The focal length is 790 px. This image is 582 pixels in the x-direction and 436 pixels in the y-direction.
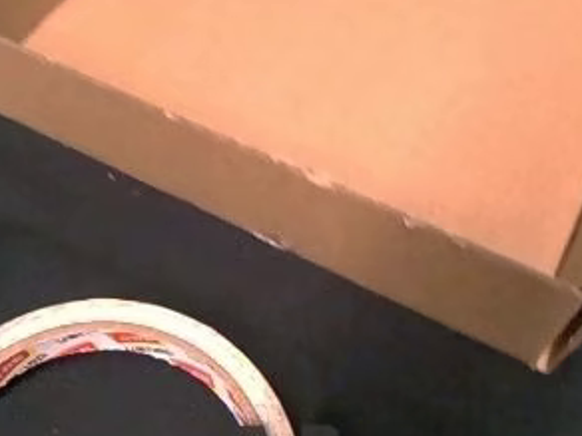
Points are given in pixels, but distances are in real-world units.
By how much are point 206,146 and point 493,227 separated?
0.087 metres

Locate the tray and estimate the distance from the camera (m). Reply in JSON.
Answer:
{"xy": [373, 18], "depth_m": 0.278}

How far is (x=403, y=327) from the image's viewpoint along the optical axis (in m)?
0.209

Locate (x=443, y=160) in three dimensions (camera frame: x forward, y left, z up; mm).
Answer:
(242, -46, 18)

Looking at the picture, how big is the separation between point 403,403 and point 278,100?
0.106m

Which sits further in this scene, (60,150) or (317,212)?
(60,150)

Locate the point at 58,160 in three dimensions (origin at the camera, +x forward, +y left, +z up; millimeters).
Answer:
(235, 70, 18)

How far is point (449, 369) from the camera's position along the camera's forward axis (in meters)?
0.203

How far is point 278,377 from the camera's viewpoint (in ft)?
0.652

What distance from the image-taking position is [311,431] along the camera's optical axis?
17.3 centimetres

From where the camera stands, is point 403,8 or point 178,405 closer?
point 178,405

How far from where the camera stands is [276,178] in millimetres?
198

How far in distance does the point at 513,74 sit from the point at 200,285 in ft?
0.428

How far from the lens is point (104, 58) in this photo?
26.0cm

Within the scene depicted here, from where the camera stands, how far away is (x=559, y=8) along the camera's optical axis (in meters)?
0.286

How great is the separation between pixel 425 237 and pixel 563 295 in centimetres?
3.3

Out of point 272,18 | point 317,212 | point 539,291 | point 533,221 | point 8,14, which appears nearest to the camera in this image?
point 539,291

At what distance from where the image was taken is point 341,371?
0.201 metres
